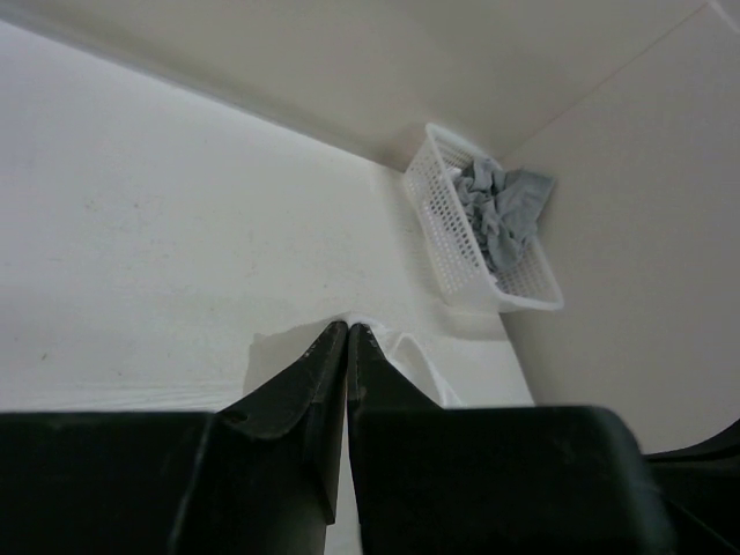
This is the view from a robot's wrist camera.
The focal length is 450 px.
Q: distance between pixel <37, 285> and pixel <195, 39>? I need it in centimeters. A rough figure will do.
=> 36 cm
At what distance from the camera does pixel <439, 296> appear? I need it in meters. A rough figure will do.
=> 0.74 m
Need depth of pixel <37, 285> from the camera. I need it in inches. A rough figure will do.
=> 14 in
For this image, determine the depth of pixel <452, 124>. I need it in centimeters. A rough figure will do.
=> 81 cm
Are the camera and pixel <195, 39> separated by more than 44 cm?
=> Yes
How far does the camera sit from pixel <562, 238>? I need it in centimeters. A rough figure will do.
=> 83 cm
